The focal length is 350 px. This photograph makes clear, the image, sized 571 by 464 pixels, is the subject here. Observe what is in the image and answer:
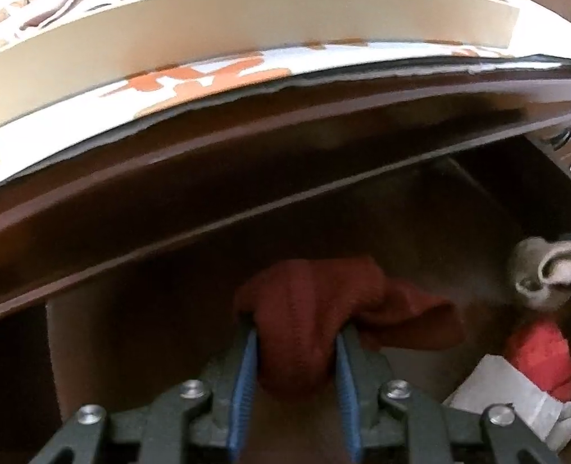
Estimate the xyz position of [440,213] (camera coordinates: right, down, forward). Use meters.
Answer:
(0.134, -0.017, 0.277)

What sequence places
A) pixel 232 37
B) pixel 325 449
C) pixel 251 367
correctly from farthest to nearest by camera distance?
pixel 325 449 → pixel 232 37 → pixel 251 367

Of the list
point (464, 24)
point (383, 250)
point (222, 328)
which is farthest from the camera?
point (383, 250)

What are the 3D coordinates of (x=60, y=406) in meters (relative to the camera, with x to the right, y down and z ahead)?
(-0.148, 0.112, 0.167)

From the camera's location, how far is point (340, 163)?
0.13 metres

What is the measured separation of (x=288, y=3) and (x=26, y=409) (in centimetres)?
22.9

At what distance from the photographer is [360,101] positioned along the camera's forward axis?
10.8cm

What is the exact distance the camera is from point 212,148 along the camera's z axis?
9.4cm

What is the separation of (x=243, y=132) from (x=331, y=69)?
0.04 meters

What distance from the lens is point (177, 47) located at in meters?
0.11

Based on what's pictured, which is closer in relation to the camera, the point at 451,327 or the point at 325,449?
the point at 451,327

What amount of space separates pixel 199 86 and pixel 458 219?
0.25 m

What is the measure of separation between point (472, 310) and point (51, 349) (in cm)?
30.5

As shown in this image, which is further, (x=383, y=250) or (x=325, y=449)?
(x=383, y=250)

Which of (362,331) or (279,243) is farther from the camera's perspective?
(279,243)

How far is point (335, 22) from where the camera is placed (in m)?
0.12

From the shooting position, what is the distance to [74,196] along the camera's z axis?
3.22 inches

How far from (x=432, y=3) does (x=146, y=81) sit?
12.8 centimetres

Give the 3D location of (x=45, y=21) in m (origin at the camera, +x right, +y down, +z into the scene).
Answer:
(-0.137, -0.119, 0.131)

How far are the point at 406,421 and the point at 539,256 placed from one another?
0.19 m

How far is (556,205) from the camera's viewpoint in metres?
0.22

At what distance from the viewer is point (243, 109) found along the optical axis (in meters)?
0.10

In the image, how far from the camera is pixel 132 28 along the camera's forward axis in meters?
0.10
